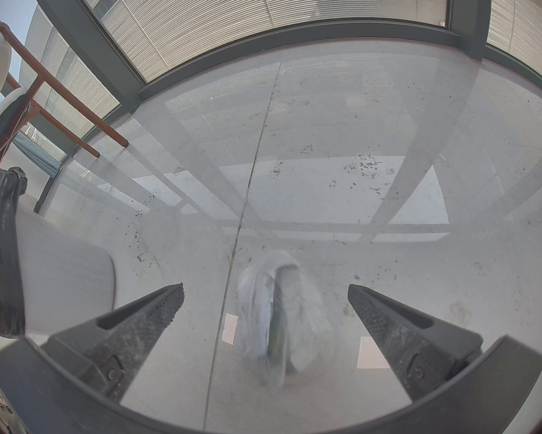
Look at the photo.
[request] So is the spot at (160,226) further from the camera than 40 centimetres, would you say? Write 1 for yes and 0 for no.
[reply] 0
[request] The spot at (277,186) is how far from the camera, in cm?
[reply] Depth: 20.2 centimetres.
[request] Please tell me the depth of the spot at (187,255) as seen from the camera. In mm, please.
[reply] Approximately 204 millimetres.
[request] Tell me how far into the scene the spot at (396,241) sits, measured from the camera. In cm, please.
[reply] About 13.7 centimetres.
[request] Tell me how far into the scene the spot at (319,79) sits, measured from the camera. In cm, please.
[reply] Close to 26.9 centimetres.
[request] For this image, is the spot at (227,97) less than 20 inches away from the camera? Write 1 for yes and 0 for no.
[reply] 1
